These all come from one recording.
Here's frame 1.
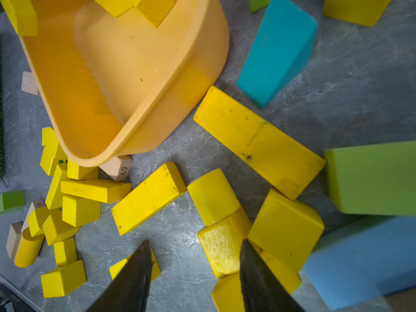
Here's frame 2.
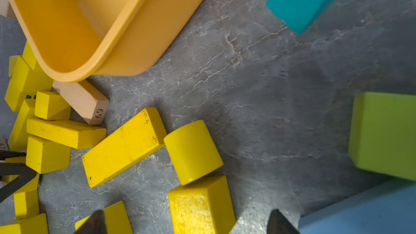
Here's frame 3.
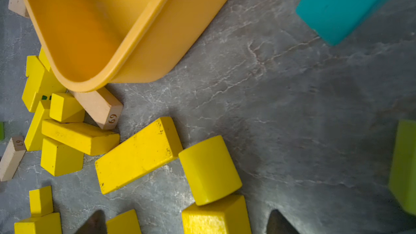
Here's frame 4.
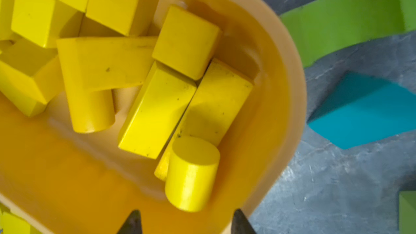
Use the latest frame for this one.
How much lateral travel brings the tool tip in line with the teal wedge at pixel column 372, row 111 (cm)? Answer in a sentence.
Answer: The side offset from the fingertips to the teal wedge at pixel column 372, row 111 works out to 9.6 cm to the right.
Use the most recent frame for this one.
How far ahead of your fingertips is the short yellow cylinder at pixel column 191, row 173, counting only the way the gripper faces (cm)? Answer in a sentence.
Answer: The gripper's remaining advance to be level with the short yellow cylinder at pixel column 191, row 173 is 3.1 cm.
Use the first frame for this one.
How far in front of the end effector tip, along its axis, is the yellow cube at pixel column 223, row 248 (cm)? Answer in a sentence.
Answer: Only counting the approach direction, the yellow cube at pixel column 223, row 248 is forward of the fingertip plane by 1.4 cm.
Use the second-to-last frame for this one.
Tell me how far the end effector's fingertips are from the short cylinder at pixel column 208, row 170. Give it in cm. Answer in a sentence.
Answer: The short cylinder at pixel column 208, row 170 is located 3.6 cm from the end effector's fingertips.
